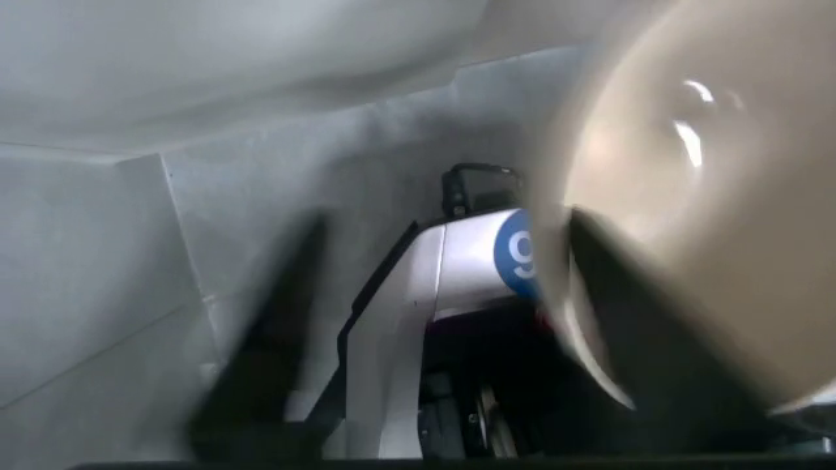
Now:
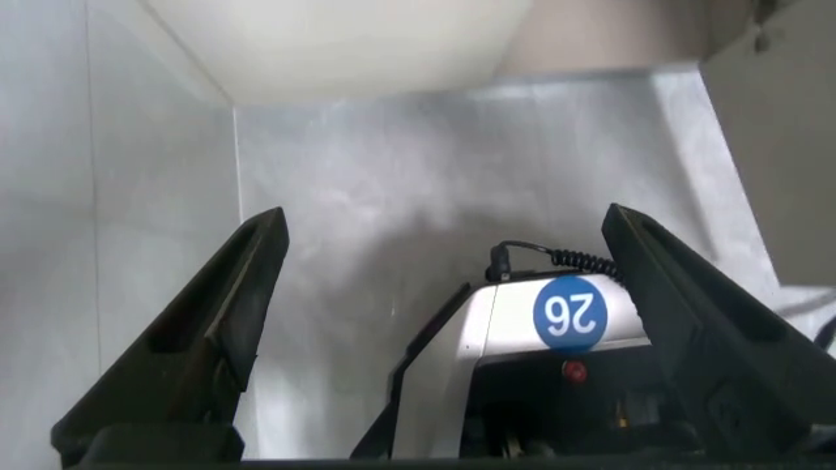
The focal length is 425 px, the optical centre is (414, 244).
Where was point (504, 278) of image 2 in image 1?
[458, 213]
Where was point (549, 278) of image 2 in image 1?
[511, 210]
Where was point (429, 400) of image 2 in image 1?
[378, 361]
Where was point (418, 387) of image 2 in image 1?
[365, 348]
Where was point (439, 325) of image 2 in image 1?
[381, 278]
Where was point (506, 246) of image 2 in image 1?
[460, 170]
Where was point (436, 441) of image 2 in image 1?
[392, 401]
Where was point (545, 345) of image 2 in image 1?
[510, 290]
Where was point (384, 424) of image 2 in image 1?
[336, 388]
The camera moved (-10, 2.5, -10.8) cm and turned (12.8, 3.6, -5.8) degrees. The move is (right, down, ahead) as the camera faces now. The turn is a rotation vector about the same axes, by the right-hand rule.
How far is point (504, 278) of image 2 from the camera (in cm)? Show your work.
Same point in image 1: (458, 213)
Lens distortion: small
Corrected for the turn = (458, 213) rotated by (-12.8, -3.6, 5.8) degrees = (429, 312)
Parallax in x = 429 - 504 = -75 px
Pixels from centre = 429 - 414 = 15 px
Depth = (focal length · move right - pixels from centre · move ahead) / parallax = (425 · (-10) - 15 · (-10.8)) / (-75) = (-4250 - (-162)) / (-75) = -4088 / (-75) = 54.5 cm
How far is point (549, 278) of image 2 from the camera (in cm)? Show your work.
Same point in image 1: (511, 210)
Lens distortion: small
Corrected for the turn = (511, 210) rotated by (-12.8, -3.6, 5.8) degrees = (482, 314)
Parallax in x = 482 - 549 = -67 px
Pixels from centre = 482 - 414 = 68 px
Depth = (focal length · move right - pixels from centre · move ahead) / parallax = (425 · (-10) - 68 · (-10.8)) / (-67) = (-4250 - (-734.4)) / (-67) = -3515.6 / (-67) = 52.5 cm
